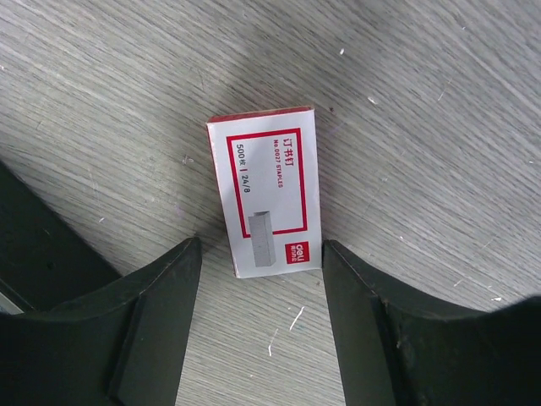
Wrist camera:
Prompt: Between the surface at (308, 353) and the surface at (87, 178), which is further from where the shot was taken?
A: the surface at (308, 353)
B: the surface at (87, 178)
Response: A

Prompt: Report the depth value at the staples seen at (266, 197).
A: 12.9 cm
B: 19.3 cm
C: 29.1 cm
D: 8.6 cm
Response: A

Prompt: How far off is the staples seen at (266, 197) from the surface at (87, 178)?
A: 7.5 cm
B: 28.4 cm
C: 55.3 cm
D: 14.6 cm
Response: A

Prompt: Please compute the straight-line distance between the surface at (513, 68) and the surface at (435, 314).
A: 11.1 cm
B: 5.3 cm
Response: A

Prompt: Need the closer of the surface at (430, 157) and the surface at (435, 314) to the camera.
A: the surface at (430, 157)
B: the surface at (435, 314)
Response: B

Prompt: Length of the straight line joining the surface at (199, 108) and the surface at (308, 353)?
A: 21.5 cm
B: 14.0 cm
Response: B

